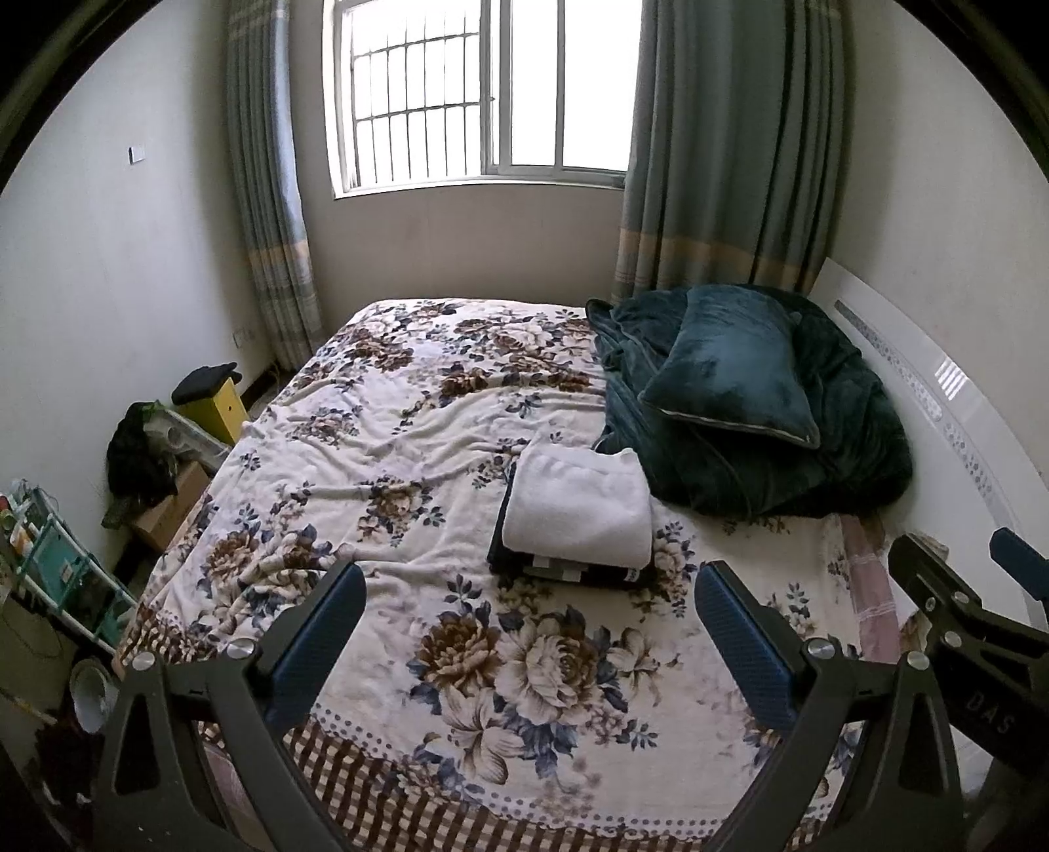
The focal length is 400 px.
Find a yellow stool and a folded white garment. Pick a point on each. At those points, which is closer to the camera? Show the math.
Yellow stool: pixel (214, 404), depth ≈ 132.8 cm
Folded white garment: pixel (581, 505), depth ≈ 66.7 cm
Compare the depths: 66.7 < 132.8
Closer to the camera: folded white garment
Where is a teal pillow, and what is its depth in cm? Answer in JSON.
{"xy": [735, 367], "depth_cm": 77.7}
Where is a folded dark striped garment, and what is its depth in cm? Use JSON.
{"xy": [571, 571], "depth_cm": 65.9}
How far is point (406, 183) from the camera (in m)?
1.549
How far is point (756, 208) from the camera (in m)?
1.168
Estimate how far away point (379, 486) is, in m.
0.832
